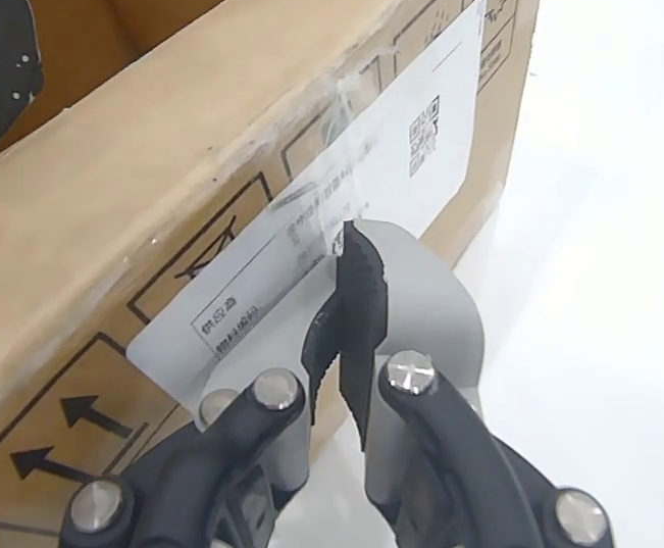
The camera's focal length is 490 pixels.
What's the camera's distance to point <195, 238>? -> ~91 mm
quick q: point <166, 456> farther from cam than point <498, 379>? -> no
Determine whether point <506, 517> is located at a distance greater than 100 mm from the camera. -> no
